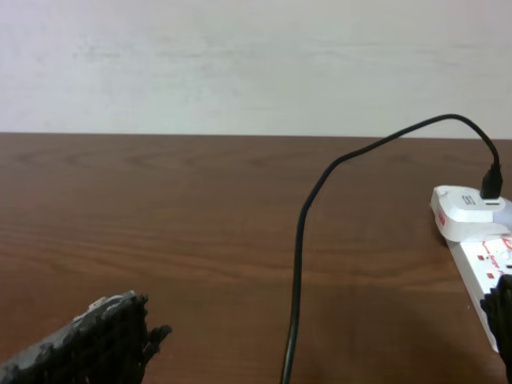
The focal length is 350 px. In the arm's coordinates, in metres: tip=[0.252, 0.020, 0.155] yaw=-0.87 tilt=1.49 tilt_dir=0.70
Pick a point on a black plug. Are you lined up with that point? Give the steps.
Black plug: at (492, 185)
Going straight down, the gripper lands: below the image
Offset right in the image ≈ 0.175 m
Offset up in the image ≈ 0.224 m
Image right, in the arm's axes = (cos(yaw), sin(yaw)) = (cos(-0.87), sin(-0.87)) = (0.645, -0.764)
Image up, in the arm's axes = (-sin(yaw), cos(yaw)) = (0.764, 0.645)
Move = offset right × image right + offset up × image up = 0.175 × (0.645, -0.764) + 0.224 × (0.764, 0.645) = (0.284, 0.011) m
New position = tip + move = (0.252, 0.020) + (0.284, 0.011) = (0.536, 0.031) m
Length of the move = √(0.284² + 0.011²) = 0.284 m
Lined up (within 0.02 m)? 0.284 ≥ 0.02, so no
